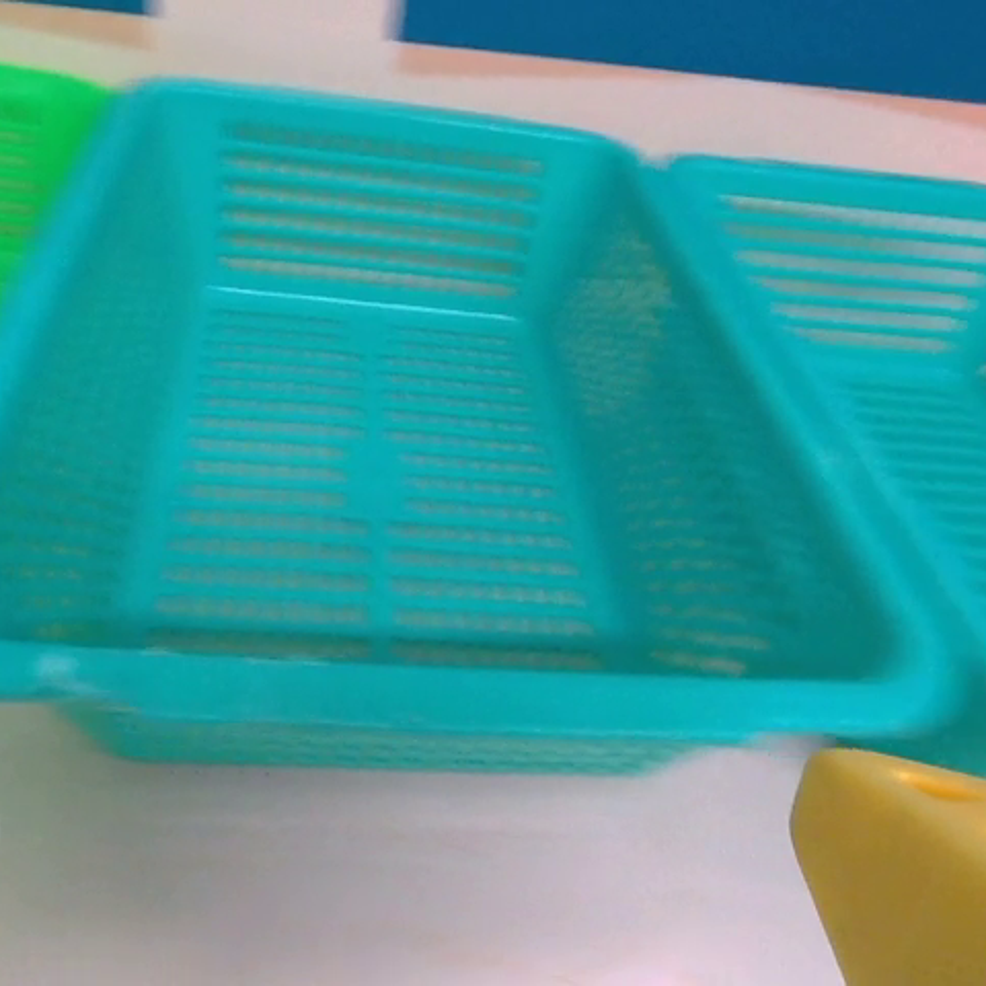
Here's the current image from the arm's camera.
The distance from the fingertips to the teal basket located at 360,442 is 11.4in.
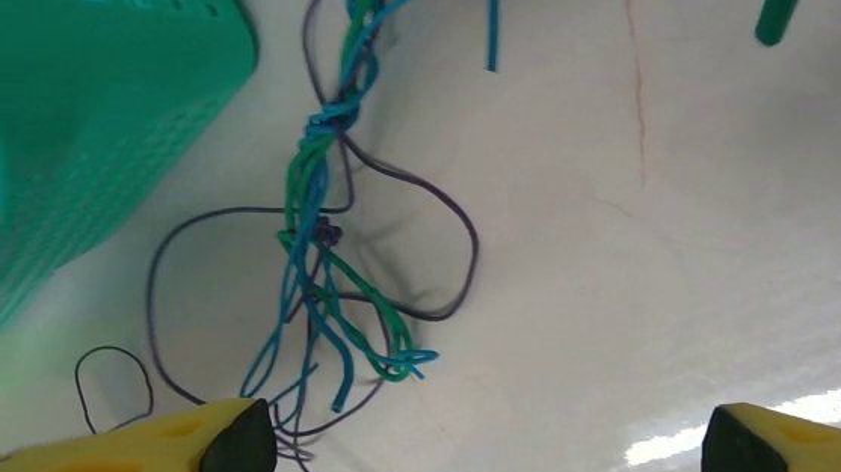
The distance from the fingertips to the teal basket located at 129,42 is 5.9in.
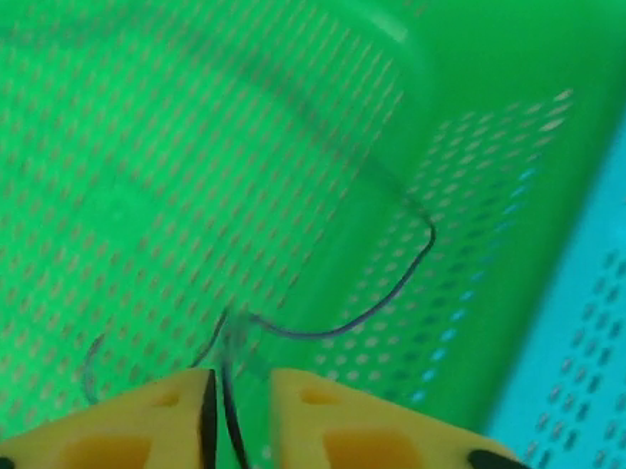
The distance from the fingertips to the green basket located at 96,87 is 7.2in.
